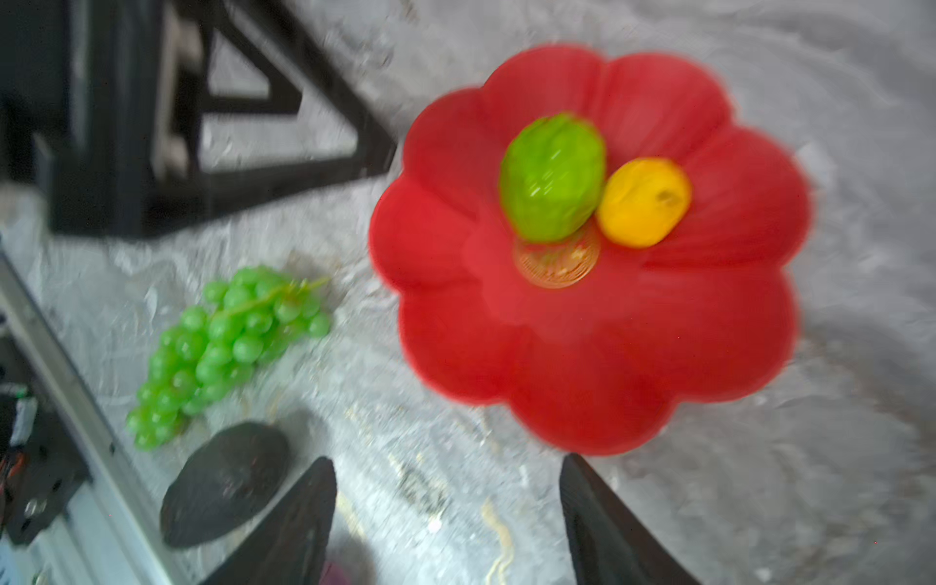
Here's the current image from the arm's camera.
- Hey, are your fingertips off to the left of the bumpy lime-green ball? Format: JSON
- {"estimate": true}
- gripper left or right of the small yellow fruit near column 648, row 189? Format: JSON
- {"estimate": "left"}
